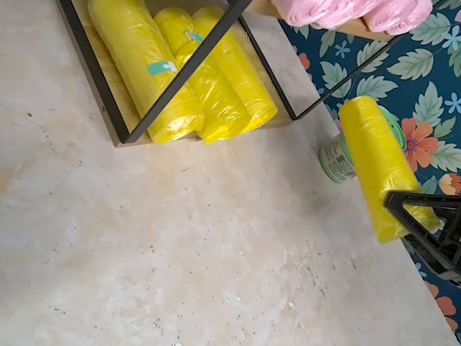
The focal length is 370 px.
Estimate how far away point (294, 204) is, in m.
0.468
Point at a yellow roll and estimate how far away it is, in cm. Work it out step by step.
Pixel: (379, 159)
Edges: (357, 174), (405, 158)
Apparent span = sqrt((405 - 357)**2 + (174 - 158)**2) = 51 px
True span ~ 5.0 cm
Distance from the camera = focal length * true span / apparent span = 370 * 5.0 / 51 = 36.3 cm
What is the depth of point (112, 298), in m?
0.271
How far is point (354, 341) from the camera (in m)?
0.426
